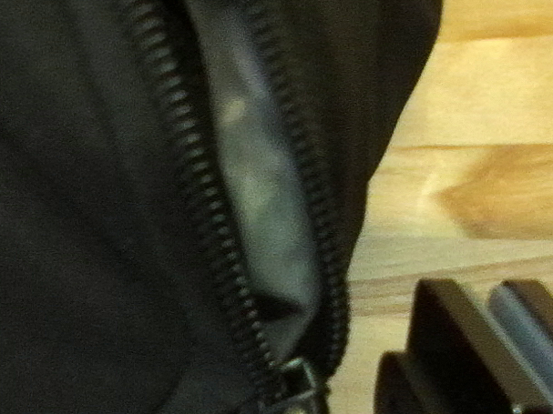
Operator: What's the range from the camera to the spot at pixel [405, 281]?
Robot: Looks like 294 millimetres.
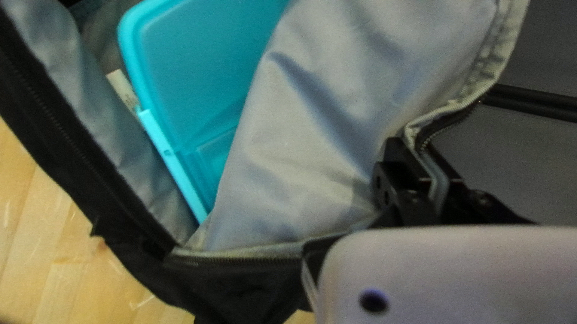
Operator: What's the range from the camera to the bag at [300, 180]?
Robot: Looks like 153 millimetres.
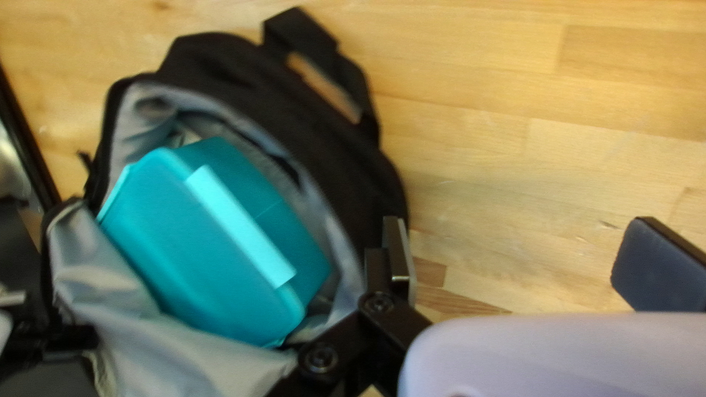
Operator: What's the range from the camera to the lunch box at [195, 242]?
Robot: Looks like 313 millimetres.
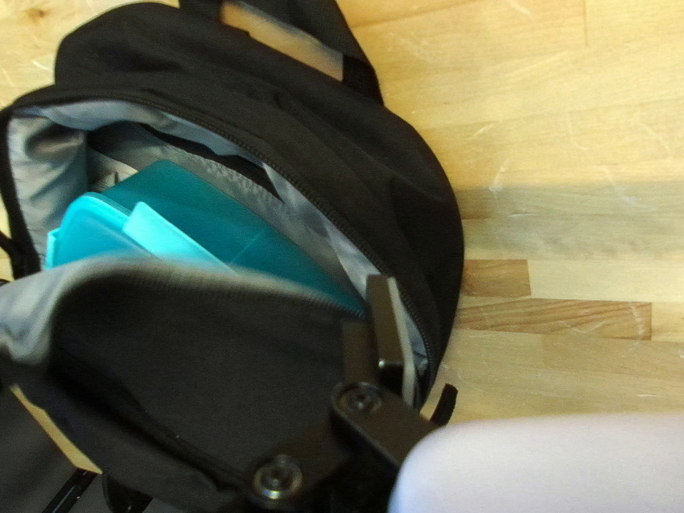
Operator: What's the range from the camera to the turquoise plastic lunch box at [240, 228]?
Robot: Looks like 307 millimetres.
